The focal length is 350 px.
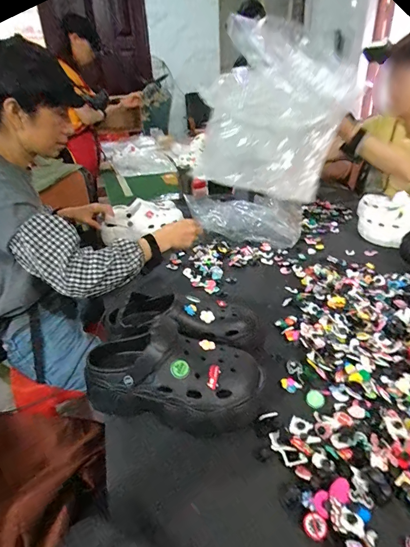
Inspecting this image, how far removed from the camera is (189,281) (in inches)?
33.99

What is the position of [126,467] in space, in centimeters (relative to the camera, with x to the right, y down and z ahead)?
(-11.1, 27.3, 49.6)

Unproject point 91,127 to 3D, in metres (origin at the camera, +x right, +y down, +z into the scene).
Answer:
(-0.678, -0.869, 2.092)

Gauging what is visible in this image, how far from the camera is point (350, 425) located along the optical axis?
48.6cm

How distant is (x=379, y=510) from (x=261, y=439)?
15.1cm

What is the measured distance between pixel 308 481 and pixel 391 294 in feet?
1.41

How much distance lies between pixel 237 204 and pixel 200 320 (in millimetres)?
604

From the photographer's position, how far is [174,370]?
493 millimetres

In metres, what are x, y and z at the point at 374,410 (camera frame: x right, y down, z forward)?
(0.239, 0.192, 0.496)

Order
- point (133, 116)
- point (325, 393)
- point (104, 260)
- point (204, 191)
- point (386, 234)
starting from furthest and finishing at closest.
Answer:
point (133, 116), point (204, 191), point (386, 234), point (104, 260), point (325, 393)

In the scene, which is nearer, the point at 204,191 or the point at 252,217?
the point at 252,217

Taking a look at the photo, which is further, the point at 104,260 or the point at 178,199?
the point at 178,199

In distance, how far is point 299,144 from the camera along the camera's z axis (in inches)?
32.76

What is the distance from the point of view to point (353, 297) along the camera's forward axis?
711 mm

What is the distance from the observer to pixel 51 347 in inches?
36.17

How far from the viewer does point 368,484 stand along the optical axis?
42.6cm

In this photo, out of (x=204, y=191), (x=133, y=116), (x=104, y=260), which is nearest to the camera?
(x=104, y=260)

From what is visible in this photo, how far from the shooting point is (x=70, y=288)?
740mm

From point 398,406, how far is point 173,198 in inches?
47.15

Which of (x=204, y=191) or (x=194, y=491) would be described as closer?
(x=194, y=491)

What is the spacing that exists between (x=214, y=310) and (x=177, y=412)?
0.19 m

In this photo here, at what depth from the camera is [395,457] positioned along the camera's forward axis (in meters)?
0.45

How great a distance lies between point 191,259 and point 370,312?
0.46 meters
